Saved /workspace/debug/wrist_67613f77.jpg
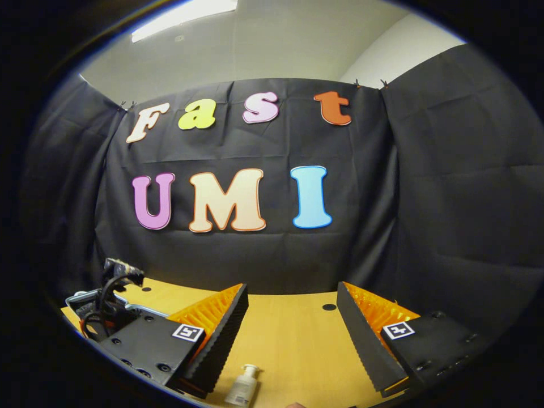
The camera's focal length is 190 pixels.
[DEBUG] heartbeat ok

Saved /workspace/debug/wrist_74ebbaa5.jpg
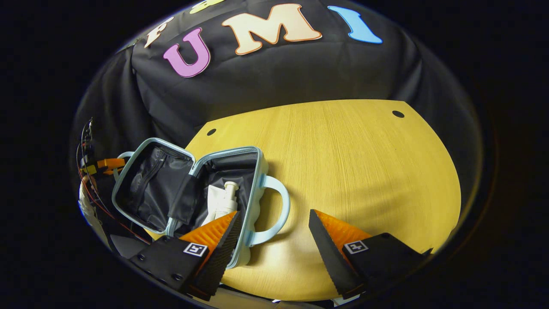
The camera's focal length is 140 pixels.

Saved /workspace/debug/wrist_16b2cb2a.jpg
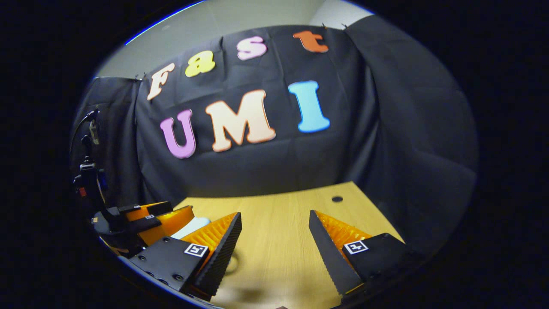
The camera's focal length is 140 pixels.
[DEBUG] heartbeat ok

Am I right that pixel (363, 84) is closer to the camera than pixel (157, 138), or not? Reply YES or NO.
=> YES
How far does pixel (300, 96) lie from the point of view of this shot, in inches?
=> About 25.0 inches
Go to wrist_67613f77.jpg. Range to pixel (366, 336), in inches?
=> About 2.5 inches
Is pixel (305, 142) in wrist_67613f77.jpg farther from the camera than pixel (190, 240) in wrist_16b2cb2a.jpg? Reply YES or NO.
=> YES
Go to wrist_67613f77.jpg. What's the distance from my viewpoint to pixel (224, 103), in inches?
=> About 35.3 inches
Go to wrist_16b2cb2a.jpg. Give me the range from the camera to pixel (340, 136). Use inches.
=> About 25.3 inches
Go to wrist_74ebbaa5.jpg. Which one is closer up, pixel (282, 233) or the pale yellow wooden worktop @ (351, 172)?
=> Pixel (282, 233)
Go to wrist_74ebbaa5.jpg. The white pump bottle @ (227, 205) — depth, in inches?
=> About 11.2 inches
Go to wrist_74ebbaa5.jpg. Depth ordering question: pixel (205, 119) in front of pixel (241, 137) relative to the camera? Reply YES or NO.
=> NO
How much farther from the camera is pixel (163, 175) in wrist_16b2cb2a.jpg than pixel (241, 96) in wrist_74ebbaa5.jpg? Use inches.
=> 7.7 inches
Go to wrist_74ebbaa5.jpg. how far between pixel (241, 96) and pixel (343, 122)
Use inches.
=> About 18.7 inches
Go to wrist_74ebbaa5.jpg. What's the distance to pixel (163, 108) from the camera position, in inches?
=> About 25.7 inches
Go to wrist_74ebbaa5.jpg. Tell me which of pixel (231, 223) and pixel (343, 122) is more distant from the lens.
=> Pixel (343, 122)
